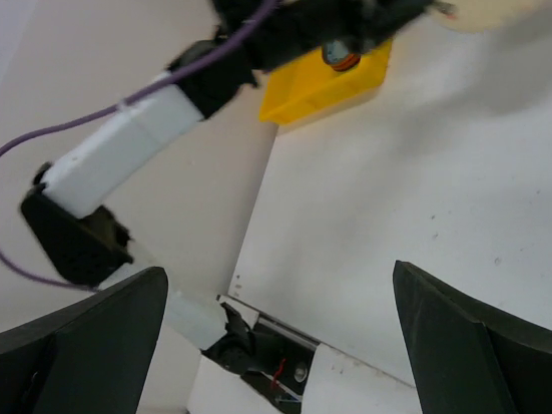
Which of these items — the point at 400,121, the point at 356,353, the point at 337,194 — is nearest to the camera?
the point at 356,353

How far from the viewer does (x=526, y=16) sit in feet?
1.580

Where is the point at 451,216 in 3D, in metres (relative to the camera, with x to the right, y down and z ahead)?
(0.216, 0.011, 0.478)

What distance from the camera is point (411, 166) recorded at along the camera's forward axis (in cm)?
56.3

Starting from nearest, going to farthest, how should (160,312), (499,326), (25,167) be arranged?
(499,326) → (160,312) → (25,167)

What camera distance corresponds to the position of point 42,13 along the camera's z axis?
792 mm

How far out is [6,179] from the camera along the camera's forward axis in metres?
0.748

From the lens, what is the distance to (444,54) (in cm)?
58.2

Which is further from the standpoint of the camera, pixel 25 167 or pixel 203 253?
pixel 203 253

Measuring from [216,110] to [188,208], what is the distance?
1.740 ft

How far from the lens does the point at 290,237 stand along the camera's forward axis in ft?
2.547

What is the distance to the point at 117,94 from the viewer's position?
2.803ft

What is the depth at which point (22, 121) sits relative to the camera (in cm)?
76.9

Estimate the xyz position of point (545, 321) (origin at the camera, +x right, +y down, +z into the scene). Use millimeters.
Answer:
(252, 107, 352)

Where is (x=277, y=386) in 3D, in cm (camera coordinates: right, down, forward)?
(0.2, 30.3, 65.6)

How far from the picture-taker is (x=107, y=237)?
18.21 inches

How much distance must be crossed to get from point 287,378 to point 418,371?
1.868 ft

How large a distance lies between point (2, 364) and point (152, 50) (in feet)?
3.063

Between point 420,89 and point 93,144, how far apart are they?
0.463 metres

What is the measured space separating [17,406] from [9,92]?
860mm

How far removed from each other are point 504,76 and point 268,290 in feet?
1.745

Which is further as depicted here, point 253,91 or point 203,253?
point 253,91

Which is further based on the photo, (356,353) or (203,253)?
(203,253)
